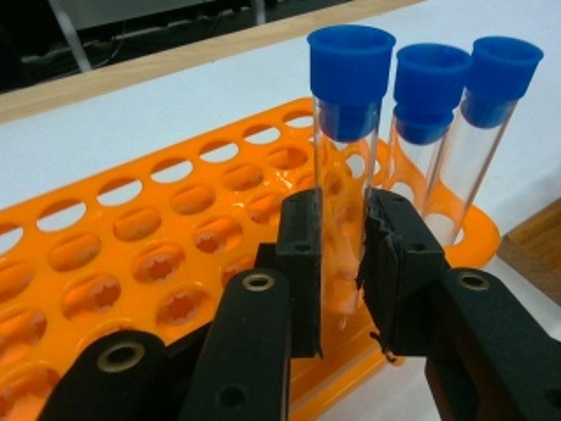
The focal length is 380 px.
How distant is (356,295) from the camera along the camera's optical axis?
95 millimetres

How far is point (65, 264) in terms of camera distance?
0.141 metres

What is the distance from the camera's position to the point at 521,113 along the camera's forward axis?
270mm

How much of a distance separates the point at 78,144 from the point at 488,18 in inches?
16.39

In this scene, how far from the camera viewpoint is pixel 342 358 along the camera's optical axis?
0.097 m

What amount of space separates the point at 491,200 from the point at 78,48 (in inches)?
63.24

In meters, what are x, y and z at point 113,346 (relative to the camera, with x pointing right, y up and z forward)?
(-0.027, -0.022, 0.063)

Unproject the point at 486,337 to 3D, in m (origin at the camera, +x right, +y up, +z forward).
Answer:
(0.031, -0.019, 0.055)

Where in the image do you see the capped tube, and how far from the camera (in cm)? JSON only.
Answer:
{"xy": [342, 176], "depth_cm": 7.5}

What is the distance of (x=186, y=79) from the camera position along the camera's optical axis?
328 millimetres

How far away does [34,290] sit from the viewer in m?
0.130

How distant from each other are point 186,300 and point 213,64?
10.70 inches

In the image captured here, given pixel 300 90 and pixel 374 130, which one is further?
pixel 300 90

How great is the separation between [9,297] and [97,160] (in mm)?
139

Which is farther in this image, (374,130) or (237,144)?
(237,144)

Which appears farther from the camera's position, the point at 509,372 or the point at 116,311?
the point at 116,311

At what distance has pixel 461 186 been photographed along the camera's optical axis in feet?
0.383

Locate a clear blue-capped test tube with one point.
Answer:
[347,148]

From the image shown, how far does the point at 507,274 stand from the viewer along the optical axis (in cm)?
17.5
